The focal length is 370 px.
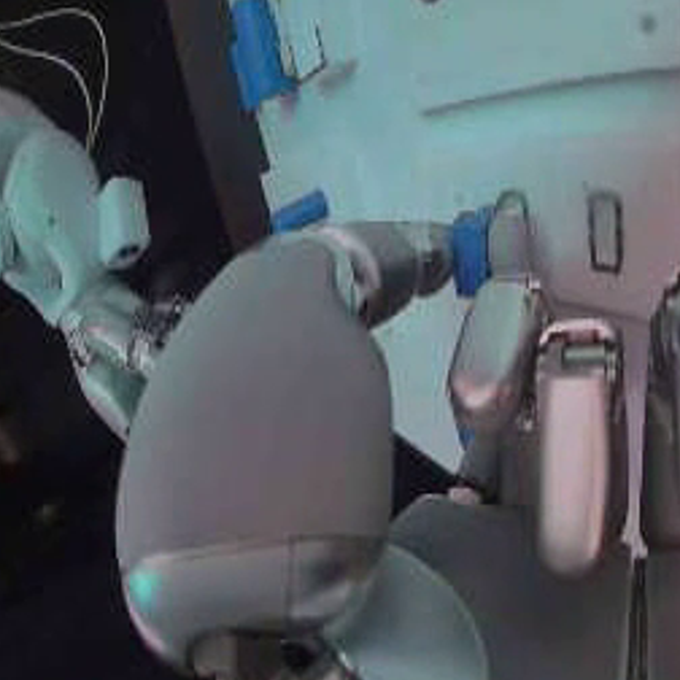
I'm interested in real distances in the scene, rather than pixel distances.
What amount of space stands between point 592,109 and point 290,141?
23.6cm

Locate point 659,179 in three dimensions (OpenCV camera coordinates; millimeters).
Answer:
(92, -37, 72)

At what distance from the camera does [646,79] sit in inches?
2.58

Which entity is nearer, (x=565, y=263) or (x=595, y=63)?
(x=595, y=63)

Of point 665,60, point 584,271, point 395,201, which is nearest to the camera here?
point 665,60

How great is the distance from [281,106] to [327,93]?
77 mm

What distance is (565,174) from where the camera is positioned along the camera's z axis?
0.098 m

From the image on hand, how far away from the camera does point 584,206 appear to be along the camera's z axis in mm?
96

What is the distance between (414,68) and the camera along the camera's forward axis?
135mm

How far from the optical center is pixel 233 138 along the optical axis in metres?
0.424

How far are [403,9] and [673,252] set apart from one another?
0.131 m

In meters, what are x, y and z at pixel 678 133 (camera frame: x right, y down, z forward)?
(0.094, -0.046, 0.064)

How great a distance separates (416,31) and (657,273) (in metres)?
0.121

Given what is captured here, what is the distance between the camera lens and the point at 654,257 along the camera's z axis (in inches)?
3.22

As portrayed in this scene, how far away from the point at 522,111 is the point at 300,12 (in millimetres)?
136

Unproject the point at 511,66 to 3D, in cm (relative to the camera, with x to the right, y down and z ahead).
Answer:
(5.4, -7.4, 9.7)

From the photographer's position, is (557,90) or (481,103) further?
(481,103)

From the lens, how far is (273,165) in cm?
32.2

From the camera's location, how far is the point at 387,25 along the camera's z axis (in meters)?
0.138

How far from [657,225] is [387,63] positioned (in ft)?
0.432

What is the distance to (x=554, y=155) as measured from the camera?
0.322 ft

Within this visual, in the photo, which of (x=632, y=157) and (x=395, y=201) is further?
(x=395, y=201)

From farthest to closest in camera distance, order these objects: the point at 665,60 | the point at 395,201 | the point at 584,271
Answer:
the point at 395,201
the point at 584,271
the point at 665,60
